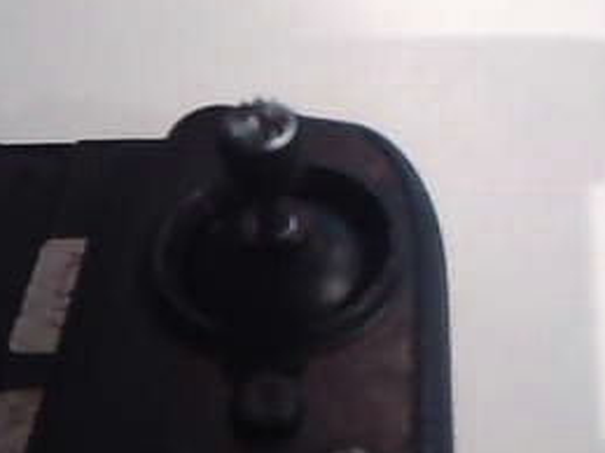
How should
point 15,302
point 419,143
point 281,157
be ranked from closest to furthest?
point 281,157
point 15,302
point 419,143

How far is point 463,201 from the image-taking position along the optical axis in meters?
0.185

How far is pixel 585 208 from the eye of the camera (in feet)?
0.599

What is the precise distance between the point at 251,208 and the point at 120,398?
0.027 meters

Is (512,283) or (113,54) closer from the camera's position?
(512,283)

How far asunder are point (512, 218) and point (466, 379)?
3.3cm

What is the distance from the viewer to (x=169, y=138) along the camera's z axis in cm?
14.9

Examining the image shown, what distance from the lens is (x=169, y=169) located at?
0.143 meters

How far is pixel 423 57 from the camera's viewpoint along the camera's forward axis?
8.15 inches

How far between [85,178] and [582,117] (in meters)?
0.093

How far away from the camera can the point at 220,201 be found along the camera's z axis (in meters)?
0.132

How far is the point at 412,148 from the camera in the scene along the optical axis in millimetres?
193

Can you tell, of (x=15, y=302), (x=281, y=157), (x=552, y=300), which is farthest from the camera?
(x=552, y=300)

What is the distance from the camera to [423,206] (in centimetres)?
13.9

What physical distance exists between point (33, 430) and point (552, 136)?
0.111 m

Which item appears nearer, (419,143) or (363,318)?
(363,318)

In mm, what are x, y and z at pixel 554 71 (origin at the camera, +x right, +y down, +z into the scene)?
(49, -30, 202)

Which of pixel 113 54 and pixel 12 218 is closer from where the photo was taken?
pixel 12 218

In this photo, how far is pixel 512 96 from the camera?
7.84 inches

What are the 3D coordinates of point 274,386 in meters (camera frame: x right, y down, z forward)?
(-0.003, 0.017, 0.115)

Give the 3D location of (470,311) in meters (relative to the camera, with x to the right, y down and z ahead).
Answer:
(0.027, 0.014, 0.172)

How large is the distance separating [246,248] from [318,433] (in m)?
0.025

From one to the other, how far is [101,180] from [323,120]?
0.115 ft
